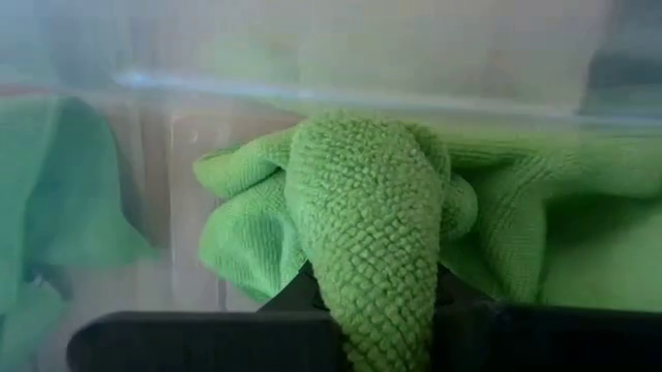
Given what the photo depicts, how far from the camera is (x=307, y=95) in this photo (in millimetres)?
173

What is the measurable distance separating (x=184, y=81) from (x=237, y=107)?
3.0cm

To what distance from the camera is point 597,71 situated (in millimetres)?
167

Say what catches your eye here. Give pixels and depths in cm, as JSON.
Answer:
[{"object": "green towel", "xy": [368, 223], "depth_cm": 6.7}]

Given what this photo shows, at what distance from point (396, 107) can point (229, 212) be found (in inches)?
3.86

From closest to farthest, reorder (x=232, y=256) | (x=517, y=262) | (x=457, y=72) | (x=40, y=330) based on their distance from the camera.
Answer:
(x=517, y=262) → (x=232, y=256) → (x=457, y=72) → (x=40, y=330)

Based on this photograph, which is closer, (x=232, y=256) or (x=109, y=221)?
(x=232, y=256)

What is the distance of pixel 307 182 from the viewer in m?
0.078

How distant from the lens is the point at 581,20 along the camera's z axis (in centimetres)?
16.2

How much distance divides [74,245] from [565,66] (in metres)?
0.275

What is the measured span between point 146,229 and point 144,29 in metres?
0.108

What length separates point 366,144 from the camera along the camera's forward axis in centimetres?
7.9

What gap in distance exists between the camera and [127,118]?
177 millimetres

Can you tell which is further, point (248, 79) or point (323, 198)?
point (248, 79)

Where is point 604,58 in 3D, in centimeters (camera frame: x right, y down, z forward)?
(13.6, -6.5, 16.6)

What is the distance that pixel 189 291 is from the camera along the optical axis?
198 mm

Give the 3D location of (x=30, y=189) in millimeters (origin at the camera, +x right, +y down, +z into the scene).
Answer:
(-146, 0, 160)

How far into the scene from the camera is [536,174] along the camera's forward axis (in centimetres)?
12.0
